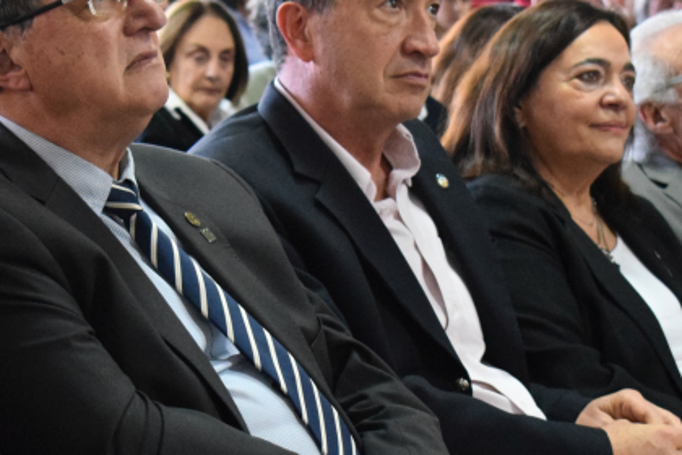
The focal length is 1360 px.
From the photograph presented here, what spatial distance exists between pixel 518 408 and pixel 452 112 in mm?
647

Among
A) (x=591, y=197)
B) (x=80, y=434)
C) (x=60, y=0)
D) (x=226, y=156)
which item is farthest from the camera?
(x=591, y=197)

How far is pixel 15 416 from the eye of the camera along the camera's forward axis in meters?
1.42

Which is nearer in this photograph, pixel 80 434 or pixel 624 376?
pixel 80 434

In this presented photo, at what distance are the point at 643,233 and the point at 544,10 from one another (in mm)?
420

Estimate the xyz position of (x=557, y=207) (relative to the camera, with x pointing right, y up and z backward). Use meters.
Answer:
(0.35, 0.03, -2.21)

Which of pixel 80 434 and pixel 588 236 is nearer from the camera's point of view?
pixel 80 434

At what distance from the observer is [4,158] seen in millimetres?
1592

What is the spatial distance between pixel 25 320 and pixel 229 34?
2.62 meters

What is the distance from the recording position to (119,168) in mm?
1719

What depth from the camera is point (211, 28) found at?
3893 millimetres

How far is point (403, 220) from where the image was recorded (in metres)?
2.09

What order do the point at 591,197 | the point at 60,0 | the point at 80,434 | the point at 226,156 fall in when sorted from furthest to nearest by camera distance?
the point at 591,197 > the point at 226,156 > the point at 60,0 > the point at 80,434

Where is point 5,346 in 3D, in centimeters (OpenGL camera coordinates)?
(-35, -13, -142)

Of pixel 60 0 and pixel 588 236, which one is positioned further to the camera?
pixel 588 236

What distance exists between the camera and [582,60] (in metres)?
2.29

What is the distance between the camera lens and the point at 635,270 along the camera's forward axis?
2.32 meters

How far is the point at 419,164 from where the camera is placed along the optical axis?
2.12 meters

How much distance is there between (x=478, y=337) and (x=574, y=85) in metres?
0.49

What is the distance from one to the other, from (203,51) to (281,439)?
2.39 metres

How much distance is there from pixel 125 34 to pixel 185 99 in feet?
7.19

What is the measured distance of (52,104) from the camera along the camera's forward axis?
1.65 meters

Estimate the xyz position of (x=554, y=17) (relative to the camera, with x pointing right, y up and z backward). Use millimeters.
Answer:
(361, 355, -2332)
